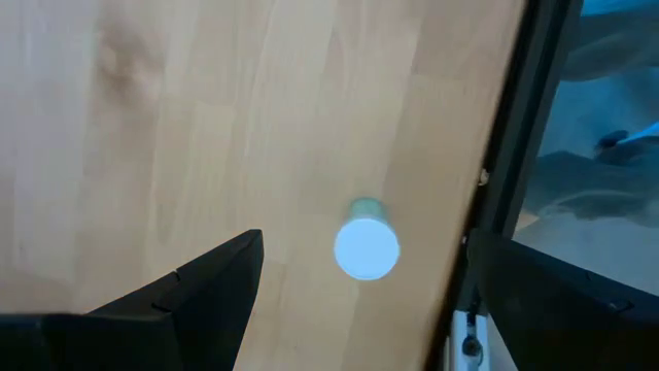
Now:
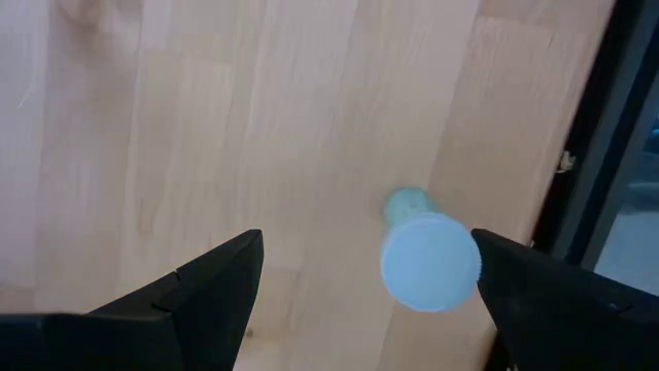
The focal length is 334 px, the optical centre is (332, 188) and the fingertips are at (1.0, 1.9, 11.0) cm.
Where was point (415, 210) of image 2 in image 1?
[369, 215]
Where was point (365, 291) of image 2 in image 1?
[335, 279]
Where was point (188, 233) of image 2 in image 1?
[199, 233]
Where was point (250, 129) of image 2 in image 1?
[247, 153]
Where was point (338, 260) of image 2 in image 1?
[315, 255]
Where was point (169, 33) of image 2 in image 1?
[184, 85]
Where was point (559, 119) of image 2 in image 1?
[475, 146]
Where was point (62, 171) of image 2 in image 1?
[97, 186]
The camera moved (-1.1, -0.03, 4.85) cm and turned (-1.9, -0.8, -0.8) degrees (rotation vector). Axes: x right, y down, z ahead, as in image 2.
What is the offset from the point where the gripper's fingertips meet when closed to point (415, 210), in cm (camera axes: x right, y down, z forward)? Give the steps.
Same point in image 1: (369, 215)
Lens distortion: small
With the camera's turn undone = (369, 215) rotated by (1.9, 0.8, 0.8) degrees = (373, 204)
Shift in x = 373 - 415 = -42 px
Pixels from centre = 373 - 332 = 41 px
Depth = (focal length · move right - pixels from centre · move ahead) / shift = (334 · (-1.1) - 41 · 4.85) / (-42) = (-367.4 - 198.85) / (-42) = -566.25 / (-42) = 13.5 cm
Right of the camera = (x - centre x) · depth / focal length = (415 - 332) · 13.5 / 334 = 3.4 cm
Down from the camera = (y - centre y) · depth / focal length = (210 - 188) · 13.5 / 334 = 0.9 cm
Offset = (right, down, depth) - fingertips = (3.4, 0.9, 13.5) - (1.0, 1.9, 11.0) = (2.4, -1.0, 2.5) cm
Is that point where the fingertips would close? no
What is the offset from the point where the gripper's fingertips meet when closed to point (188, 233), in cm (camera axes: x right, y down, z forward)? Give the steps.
Same point in image 1: (199, 233)
Lens distortion: small
With the camera's turn undone = (199, 233) rotated by (1.9, 0.8, 0.8) degrees = (204, 220)
Shift in x = 204 - 188 = 16 px
Pixels from centre = 204 - 332 = -128 px
Depth = (focal length · move right - pixels from centre · move ahead) / shift = (334 · (-1.1) - (-128) · 4.85) / 16 = (-367.4 - (-620.8)) / 16 = 253.4 / 16 = 15.8 cm
Right of the camera = (x - centre x) · depth / focal length = (188 - 332) · 15.8 / 334 = -6.8 cm
Down from the camera = (y - centre y) · depth / focal length = (233 - 188) · 15.8 / 334 = 2.1 cm
Offset = (right, down, depth) - fingertips = (-6.8, 2.1, 15.8) - (1.0, 1.9, 11.0) = (-7.8, 0.2, 4.8) cm
Is that point where the fingertips would close? no
